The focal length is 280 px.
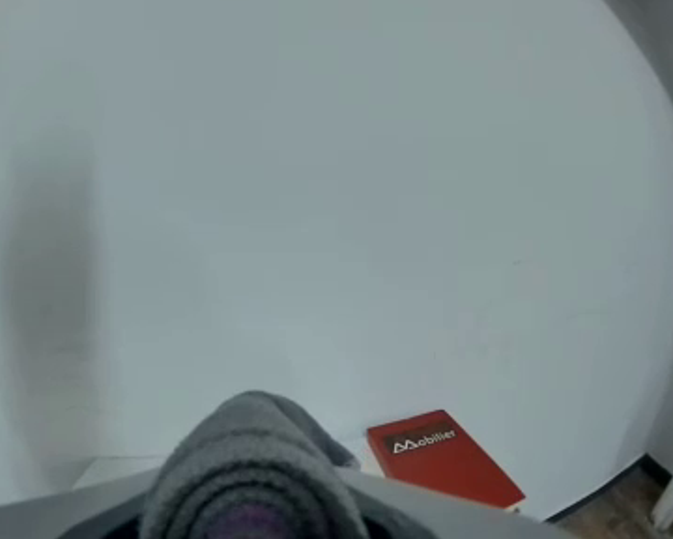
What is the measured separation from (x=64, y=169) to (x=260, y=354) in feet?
1.718

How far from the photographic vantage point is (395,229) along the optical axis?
1.698 ft

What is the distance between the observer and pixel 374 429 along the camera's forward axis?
20.02 inches

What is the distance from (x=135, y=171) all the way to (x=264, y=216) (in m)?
0.246

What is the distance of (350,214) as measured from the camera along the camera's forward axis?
0.499m

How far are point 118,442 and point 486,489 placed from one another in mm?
715

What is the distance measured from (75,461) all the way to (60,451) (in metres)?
0.047

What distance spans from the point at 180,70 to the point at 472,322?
2.356 feet

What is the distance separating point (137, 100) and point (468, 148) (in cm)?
60.6

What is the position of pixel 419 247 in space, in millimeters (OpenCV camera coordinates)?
(149, -40, 530)

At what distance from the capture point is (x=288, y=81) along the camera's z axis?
0.463 meters

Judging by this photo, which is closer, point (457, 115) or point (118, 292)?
point (118, 292)

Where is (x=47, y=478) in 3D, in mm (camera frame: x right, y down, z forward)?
(-735, 538, 354)

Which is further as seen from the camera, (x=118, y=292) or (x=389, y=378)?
(x=389, y=378)

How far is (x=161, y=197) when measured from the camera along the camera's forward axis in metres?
0.425

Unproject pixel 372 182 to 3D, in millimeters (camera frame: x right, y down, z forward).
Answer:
(65, -149, 504)

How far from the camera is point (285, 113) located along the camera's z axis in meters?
0.465

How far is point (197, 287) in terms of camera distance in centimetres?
44.8

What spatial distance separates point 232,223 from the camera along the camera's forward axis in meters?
0.456

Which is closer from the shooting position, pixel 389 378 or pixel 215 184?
pixel 215 184

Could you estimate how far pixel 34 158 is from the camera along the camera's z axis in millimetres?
349
